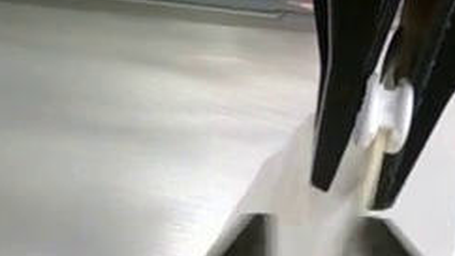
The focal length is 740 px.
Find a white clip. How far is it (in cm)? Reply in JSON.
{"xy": [388, 108], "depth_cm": 15.5}
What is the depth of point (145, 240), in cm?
38.8
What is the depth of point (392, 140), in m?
0.159
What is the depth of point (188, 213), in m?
0.401
